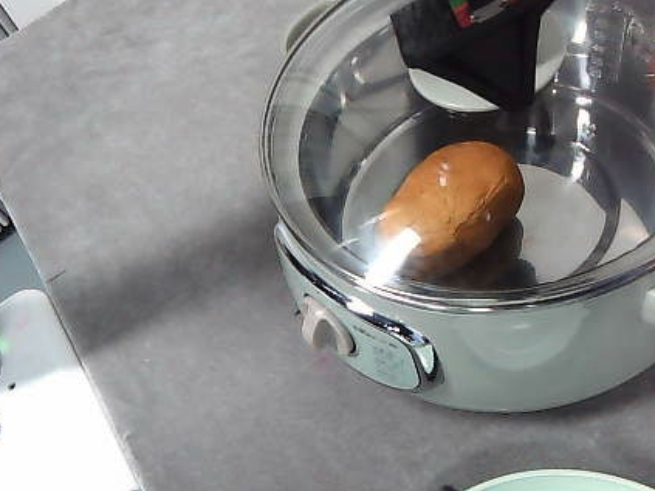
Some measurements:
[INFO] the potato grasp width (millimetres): 73
